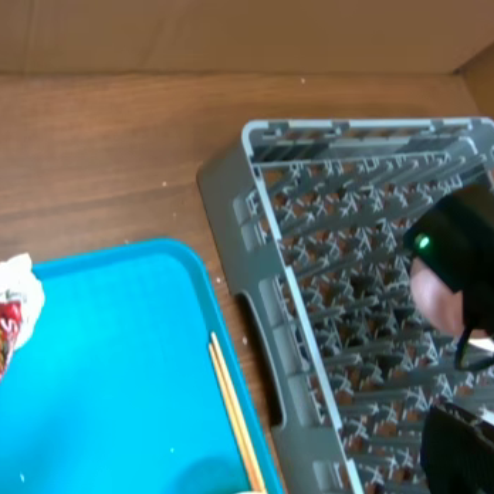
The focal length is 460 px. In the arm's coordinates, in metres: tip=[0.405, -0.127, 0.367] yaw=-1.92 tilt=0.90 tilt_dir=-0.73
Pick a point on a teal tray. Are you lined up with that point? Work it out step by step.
Teal tray: pixel (112, 439)
Where the gripper would land if lowered straight down: (24, 425)
Gap right in the image ≈ 0.082 m
Gap up in the image ≈ -0.011 m
Image right, in the arm's axes = (cos(yaw), sin(yaw)) = (cos(-1.92), sin(-1.92)) = (-0.342, -0.940)
Image up, in the arm's axes = (-sin(yaw), cos(yaw)) = (0.940, -0.342)
Move = gap right · image right + gap up · image up = 0.082 · (-0.342, -0.940) + (-0.011) · (0.940, -0.342) = (-0.038, -0.073) m
Target = tip + move = (0.405, -0.127) + (-0.038, -0.073) = (0.367, -0.200) m
Distance to move = √((-0.038)² + (-0.073)²) = 0.082 m
Lined up (within 0.02 m)? 0.082 ≥ 0.02, so no
